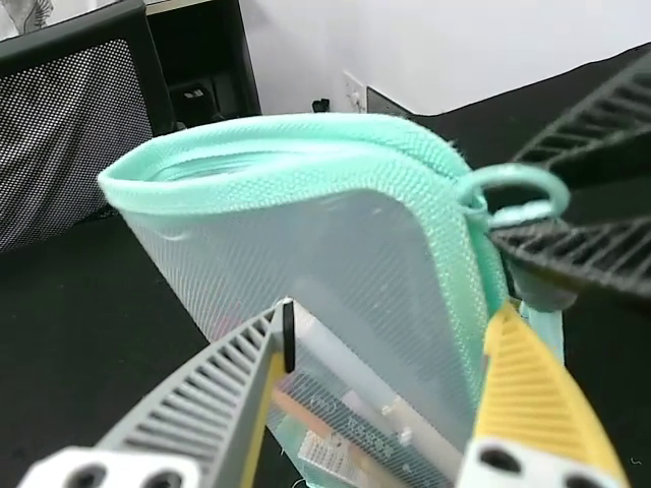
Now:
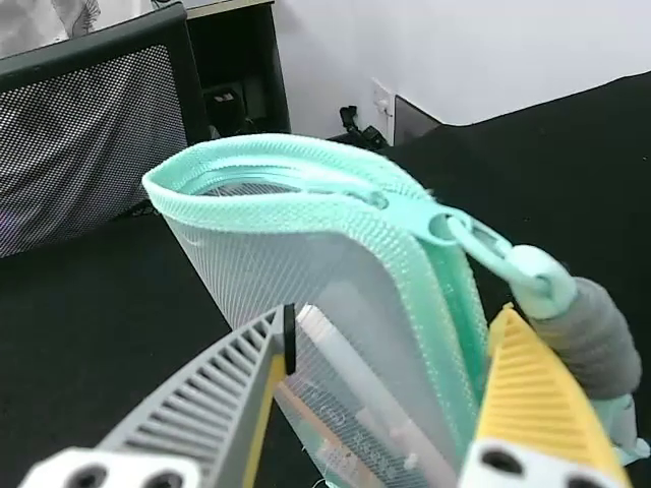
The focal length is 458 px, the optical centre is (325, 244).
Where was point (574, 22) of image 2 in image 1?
[540, 9]
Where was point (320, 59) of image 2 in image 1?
[291, 52]
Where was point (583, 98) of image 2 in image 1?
[550, 84]
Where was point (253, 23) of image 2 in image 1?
[220, 17]
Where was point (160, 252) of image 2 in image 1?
[127, 255]
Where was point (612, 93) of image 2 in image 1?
[580, 78]
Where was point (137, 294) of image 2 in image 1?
[104, 299]
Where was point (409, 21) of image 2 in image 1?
[378, 12]
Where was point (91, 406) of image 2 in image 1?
[58, 419]
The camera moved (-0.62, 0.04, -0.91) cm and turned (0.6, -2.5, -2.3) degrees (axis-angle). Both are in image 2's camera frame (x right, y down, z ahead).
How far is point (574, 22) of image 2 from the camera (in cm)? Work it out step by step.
Match in image 1: (540, 9)
Lens distortion: small
With the camera's turn undone = (540, 9) rotated by (-0.6, 2.5, 2.3) degrees = (573, 19)
Shift in y = 19 - 22 = -3 px, too small to triangulate
Depth ~ 82.6 cm
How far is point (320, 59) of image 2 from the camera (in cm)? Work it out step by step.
Match in image 1: (291, 52)
Lens distortion: small
With the camera's turn undone = (291, 52) rotated by (-0.6, 2.5, 2.3) degrees = (319, 57)
Shift in y = 57 - 59 = -2 px, too small to triangulate
Depth ~ 159.9 cm
